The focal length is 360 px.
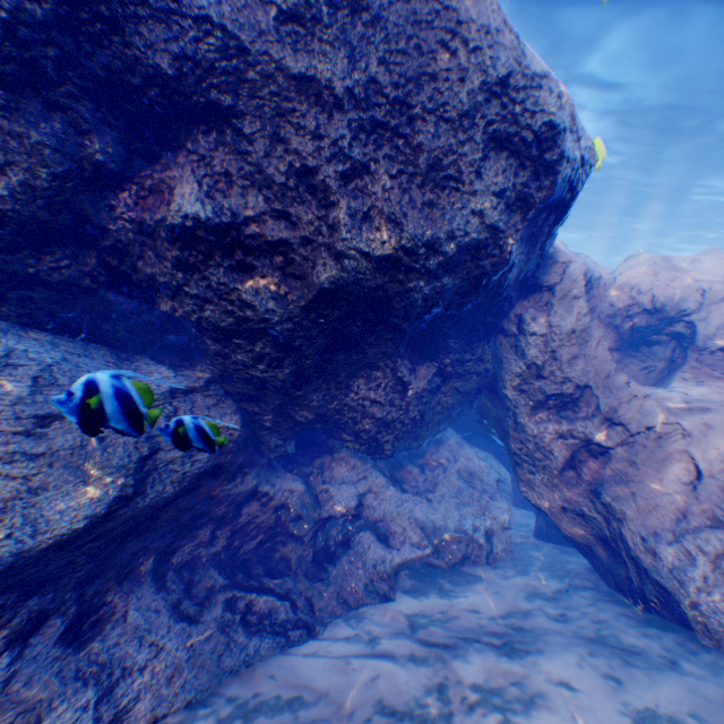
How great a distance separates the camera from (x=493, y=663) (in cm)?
361

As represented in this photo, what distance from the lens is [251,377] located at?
13.6ft

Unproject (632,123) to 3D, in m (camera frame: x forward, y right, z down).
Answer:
(13.49, 10.10, -8.88)

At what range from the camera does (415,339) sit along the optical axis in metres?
5.26

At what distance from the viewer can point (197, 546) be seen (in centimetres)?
466

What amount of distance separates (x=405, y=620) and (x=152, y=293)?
481cm

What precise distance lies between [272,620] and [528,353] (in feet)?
16.0

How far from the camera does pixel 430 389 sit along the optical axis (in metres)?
5.55

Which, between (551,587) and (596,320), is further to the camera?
(596,320)

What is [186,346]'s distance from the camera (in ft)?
15.9

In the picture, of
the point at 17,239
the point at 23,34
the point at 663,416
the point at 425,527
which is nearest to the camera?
the point at 23,34

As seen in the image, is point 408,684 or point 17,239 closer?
point 17,239

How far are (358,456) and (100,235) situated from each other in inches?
193

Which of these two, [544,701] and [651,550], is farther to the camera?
[651,550]

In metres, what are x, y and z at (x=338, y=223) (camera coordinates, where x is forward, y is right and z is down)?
(3.36, -0.21, -1.28)

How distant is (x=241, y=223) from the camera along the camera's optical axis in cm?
316

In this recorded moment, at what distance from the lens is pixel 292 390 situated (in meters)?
4.38

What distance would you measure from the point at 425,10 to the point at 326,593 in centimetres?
673

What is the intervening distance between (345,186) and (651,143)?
17.7 meters

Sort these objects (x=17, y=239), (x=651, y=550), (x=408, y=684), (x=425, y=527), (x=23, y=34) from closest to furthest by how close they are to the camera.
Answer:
(x=23, y=34) → (x=17, y=239) → (x=408, y=684) → (x=651, y=550) → (x=425, y=527)

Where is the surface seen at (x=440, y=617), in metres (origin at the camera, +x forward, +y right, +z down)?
(4.58, 1.00, 3.23)

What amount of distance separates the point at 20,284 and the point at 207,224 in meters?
1.78

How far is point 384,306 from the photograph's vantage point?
13.0 feet
